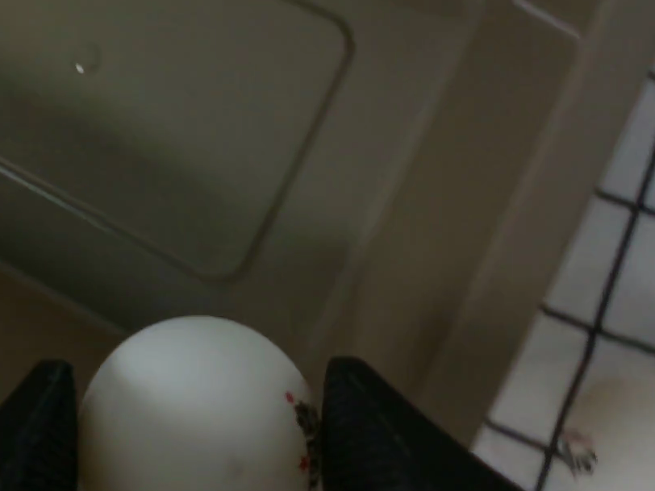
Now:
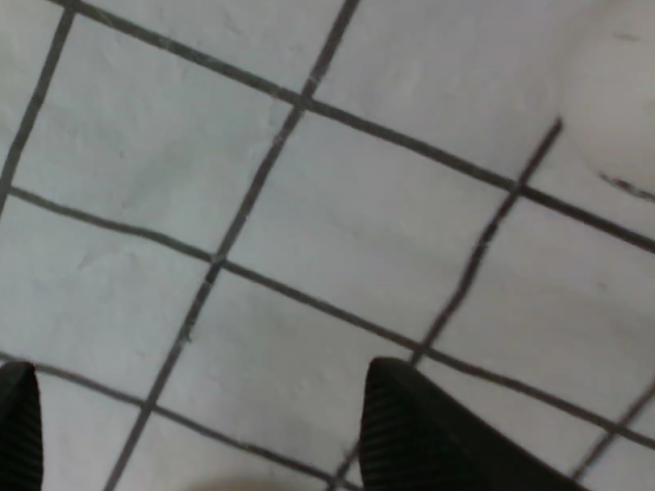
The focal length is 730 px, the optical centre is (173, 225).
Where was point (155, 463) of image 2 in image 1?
out of view
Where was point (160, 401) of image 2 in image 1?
out of view
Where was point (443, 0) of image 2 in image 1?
out of view
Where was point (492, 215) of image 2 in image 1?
out of view
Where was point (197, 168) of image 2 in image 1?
out of view
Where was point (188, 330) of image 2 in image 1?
out of view
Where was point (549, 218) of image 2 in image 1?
out of view
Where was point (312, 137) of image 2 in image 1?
out of view
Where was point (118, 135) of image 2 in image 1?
out of view
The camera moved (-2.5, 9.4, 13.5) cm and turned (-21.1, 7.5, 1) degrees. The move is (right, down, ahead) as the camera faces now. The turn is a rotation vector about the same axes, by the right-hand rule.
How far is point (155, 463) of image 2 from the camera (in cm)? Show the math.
Same point in image 1: out of view, so can't triangulate
Depth by eye ≈ 17.4 cm
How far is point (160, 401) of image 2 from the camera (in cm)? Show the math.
Same point in image 1: out of view, so can't triangulate
Depth by eye ≈ 16.9 cm
